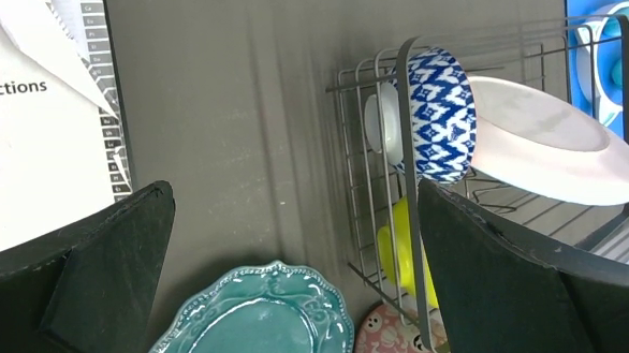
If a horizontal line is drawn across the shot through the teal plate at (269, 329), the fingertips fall above it.
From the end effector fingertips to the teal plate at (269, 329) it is 25.9 cm.
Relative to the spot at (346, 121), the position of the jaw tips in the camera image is lower.
